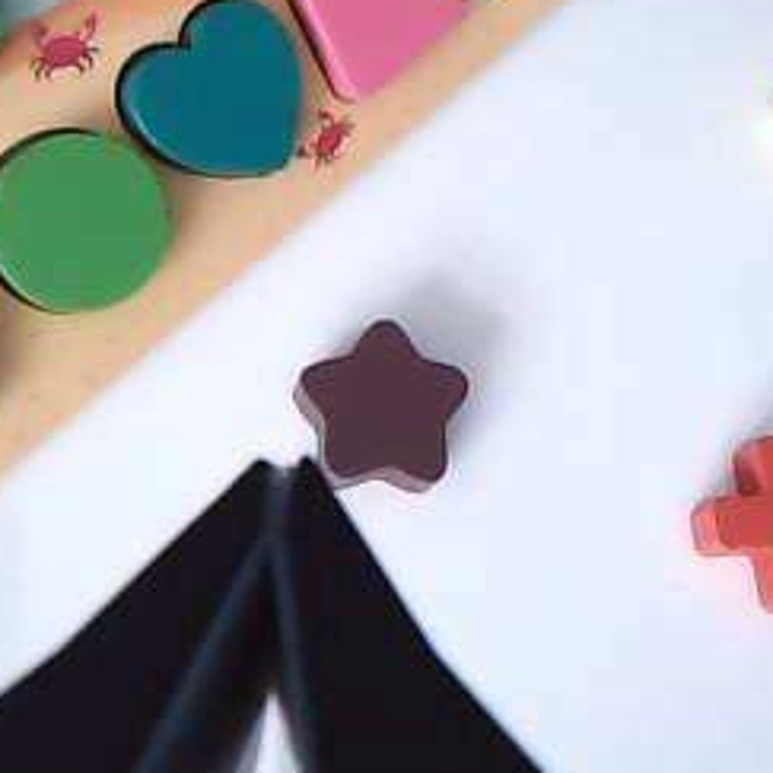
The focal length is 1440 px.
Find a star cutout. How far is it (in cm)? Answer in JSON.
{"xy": [380, 405], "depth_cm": 27.4}
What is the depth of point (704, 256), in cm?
30.9
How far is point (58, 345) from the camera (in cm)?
26.6
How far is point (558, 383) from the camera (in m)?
0.292
